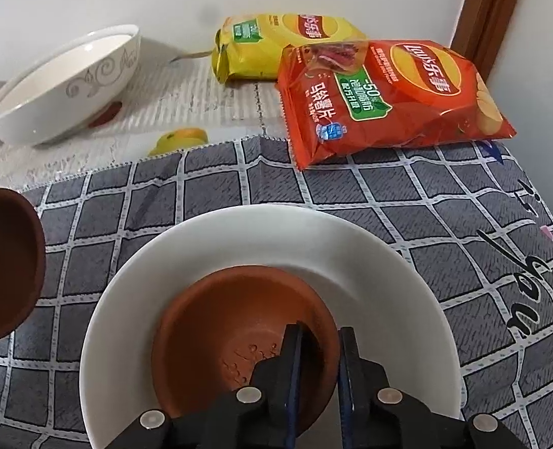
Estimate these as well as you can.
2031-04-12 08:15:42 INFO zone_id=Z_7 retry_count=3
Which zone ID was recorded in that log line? Z_7
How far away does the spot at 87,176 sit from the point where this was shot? It's 0.210m away.
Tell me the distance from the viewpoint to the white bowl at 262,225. Approximately 0.118m.
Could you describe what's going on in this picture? A dark gripper is reaching into a brown bowl that sits inside a larger white dish on a table covered with cloth. Behind it are a red and a yellow snack packet, with a patterned white bowl at the upper left. Part of another brown object shows at the left edge.
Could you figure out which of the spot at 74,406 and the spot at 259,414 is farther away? I'd go with the spot at 74,406.
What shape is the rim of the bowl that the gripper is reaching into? Its rim is round.
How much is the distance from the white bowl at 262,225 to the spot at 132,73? They're about 0.265m apart.
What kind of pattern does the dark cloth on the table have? It has a grid of pale, stitched-looking lines forming squares on a dark grey background.
